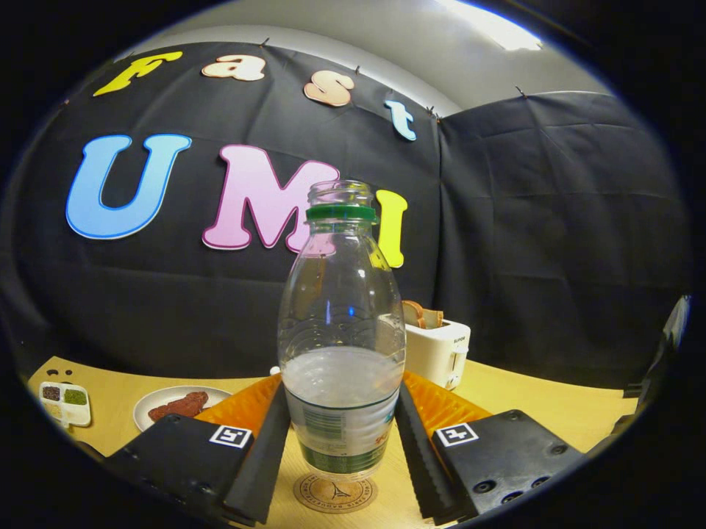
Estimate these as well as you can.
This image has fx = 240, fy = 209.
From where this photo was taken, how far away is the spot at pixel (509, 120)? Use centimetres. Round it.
84

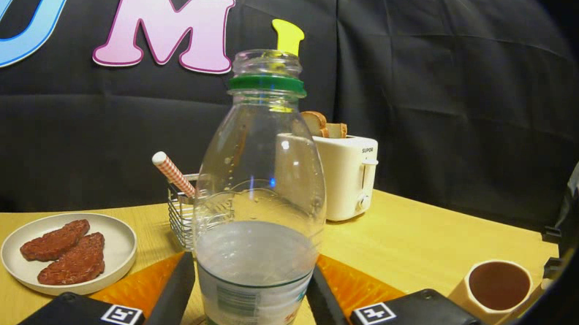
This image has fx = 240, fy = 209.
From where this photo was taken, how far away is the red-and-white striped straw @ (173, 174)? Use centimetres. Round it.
21

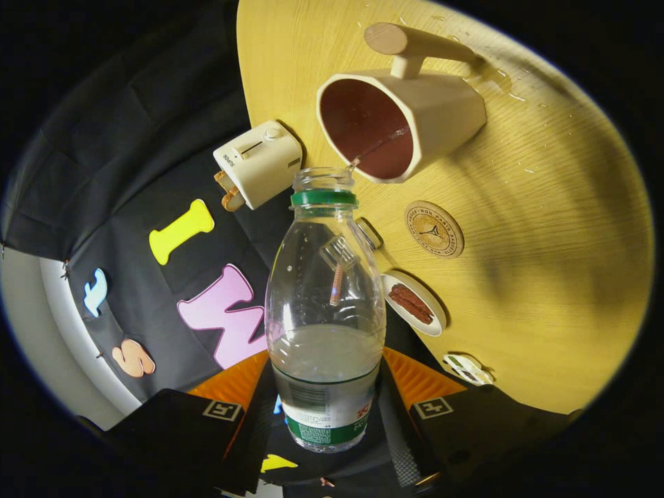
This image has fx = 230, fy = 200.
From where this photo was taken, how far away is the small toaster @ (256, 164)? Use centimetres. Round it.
38

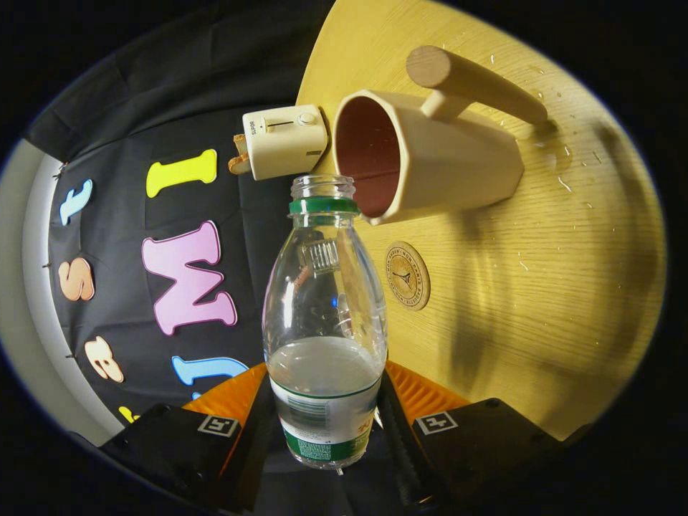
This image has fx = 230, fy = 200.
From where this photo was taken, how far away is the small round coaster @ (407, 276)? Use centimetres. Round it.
30

